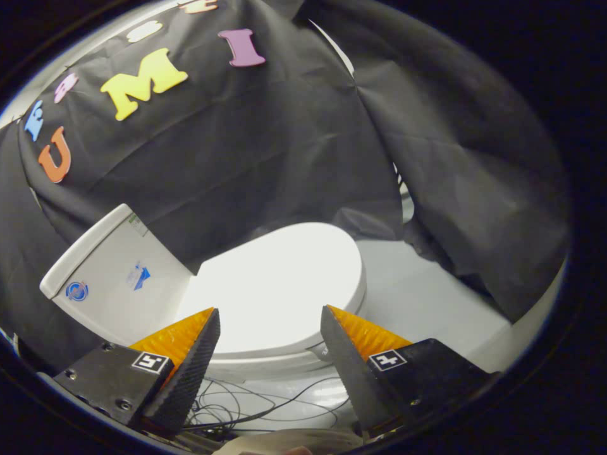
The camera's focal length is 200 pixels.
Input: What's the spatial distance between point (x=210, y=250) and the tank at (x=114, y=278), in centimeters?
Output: About 83.6 cm, straight-line.
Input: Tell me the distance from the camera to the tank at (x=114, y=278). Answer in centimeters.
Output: The tank at (x=114, y=278) sits about 29.2 cm away.
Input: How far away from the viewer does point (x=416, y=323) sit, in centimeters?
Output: Roughly 51.9 cm.
